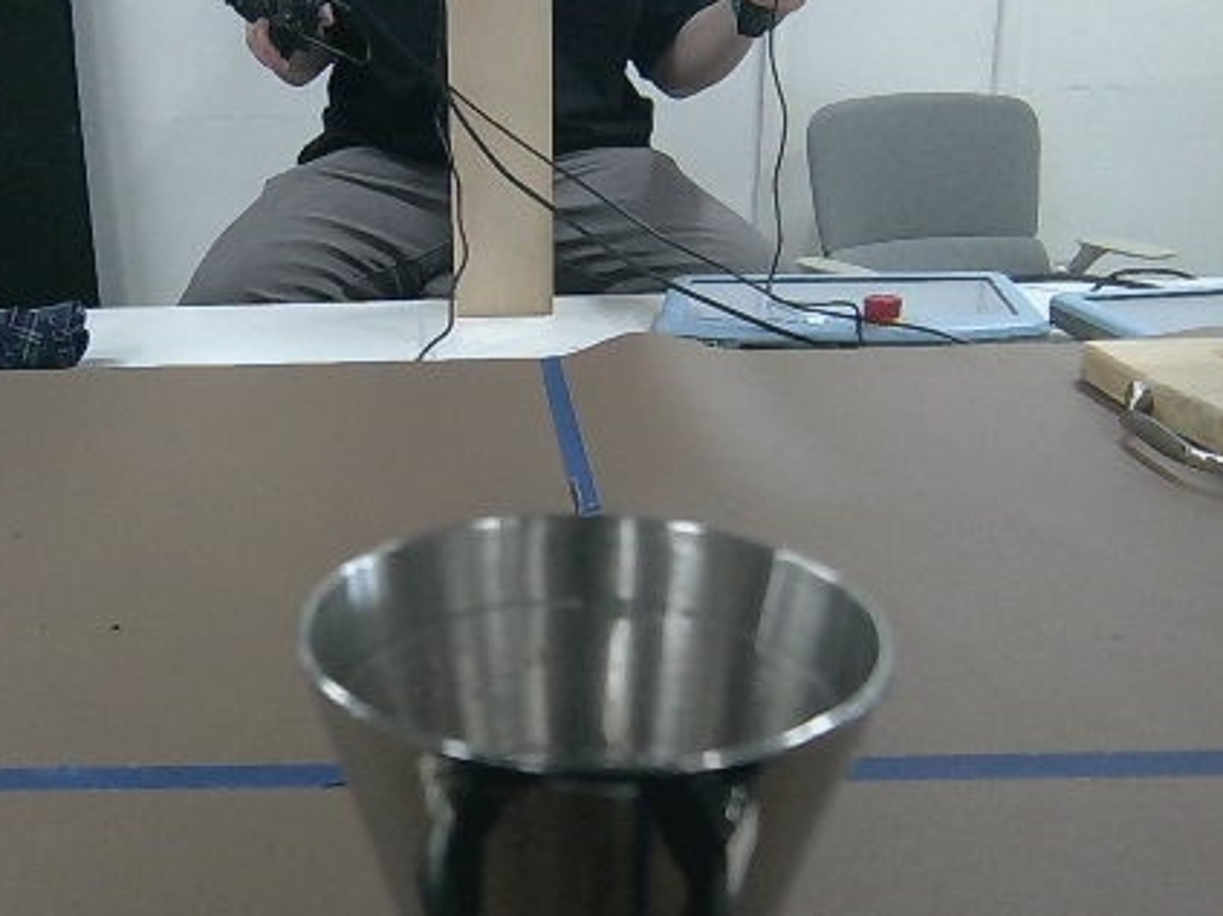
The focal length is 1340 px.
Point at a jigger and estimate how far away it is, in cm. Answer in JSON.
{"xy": [597, 718], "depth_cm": 13.5}
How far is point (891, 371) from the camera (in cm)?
64.0
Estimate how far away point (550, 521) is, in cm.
13.2
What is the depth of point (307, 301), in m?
1.450
